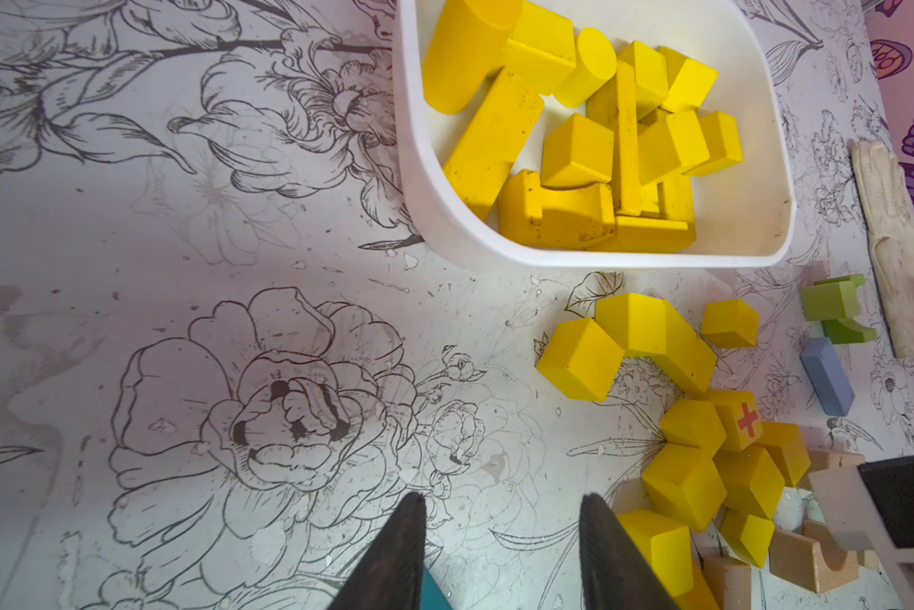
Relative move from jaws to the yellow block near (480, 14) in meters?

left 0.010, up 0.114 and forward 0.119

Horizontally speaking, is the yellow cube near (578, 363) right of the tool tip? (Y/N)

Y

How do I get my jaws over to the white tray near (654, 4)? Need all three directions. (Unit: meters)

right 0.089, up 0.132 and forward 0.213

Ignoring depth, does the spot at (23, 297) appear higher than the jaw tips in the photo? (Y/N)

Y

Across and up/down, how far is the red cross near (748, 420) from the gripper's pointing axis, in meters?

right 0.157 and down 0.087

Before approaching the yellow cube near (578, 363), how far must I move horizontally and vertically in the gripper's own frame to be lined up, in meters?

right 0.036 and down 0.024

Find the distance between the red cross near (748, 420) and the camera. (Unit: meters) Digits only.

0.244

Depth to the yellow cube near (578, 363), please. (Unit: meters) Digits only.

0.189

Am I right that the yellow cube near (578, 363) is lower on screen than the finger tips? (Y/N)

N

